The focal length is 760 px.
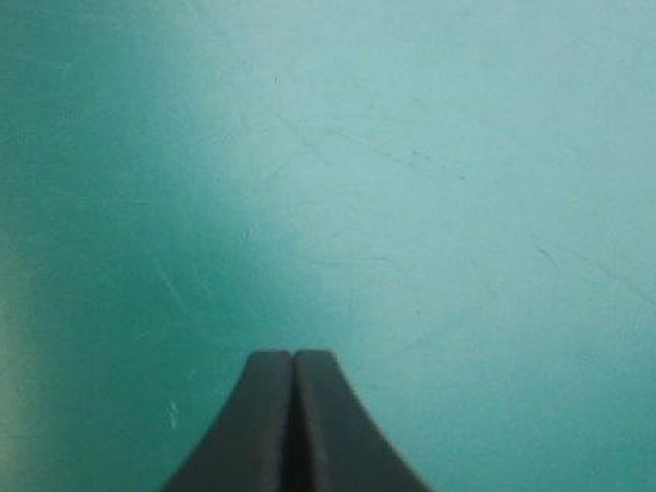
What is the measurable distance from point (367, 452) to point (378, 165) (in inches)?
8.02

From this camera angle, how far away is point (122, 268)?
0.892 ft

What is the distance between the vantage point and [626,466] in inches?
11.73

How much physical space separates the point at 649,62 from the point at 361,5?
0.113 m

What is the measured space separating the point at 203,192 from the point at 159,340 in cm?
5.6

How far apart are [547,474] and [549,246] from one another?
3.32 inches

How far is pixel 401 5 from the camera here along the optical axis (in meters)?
0.284

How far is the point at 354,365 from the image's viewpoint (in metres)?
0.283

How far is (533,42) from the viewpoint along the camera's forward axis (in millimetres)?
291

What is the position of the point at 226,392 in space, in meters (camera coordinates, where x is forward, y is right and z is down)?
(0.277, -0.037, 0.053)

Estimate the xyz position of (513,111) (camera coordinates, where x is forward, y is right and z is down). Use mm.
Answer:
(290, 70, -51)

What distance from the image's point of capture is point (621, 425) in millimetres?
297

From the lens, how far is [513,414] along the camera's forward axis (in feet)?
0.957

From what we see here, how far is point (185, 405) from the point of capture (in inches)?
10.84

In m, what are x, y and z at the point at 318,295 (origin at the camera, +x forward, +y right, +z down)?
(0.281, -0.003, 0.018)

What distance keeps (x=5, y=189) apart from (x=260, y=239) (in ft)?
0.304

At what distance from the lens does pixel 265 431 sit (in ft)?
0.301

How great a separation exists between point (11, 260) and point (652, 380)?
24.1 centimetres
